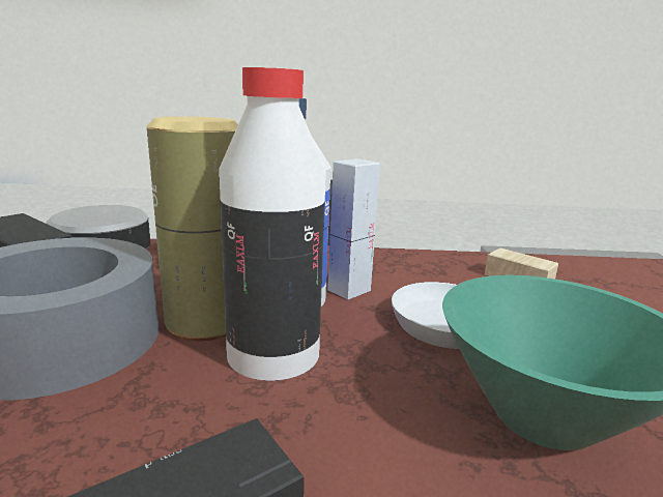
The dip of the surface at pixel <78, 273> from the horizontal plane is 90°.
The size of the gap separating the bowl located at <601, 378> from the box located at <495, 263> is 113 mm.
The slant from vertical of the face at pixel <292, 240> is 0°.
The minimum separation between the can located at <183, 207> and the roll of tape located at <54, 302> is 4 mm.
